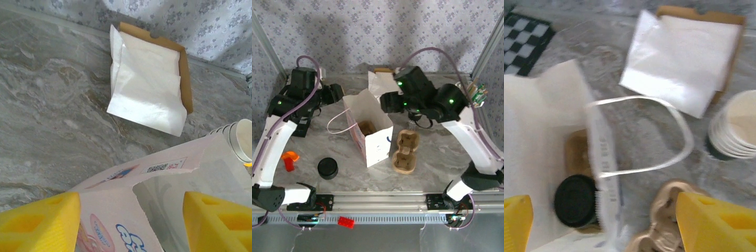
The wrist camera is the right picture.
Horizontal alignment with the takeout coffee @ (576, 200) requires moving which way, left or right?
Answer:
left
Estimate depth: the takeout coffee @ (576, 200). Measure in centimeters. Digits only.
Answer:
34.4
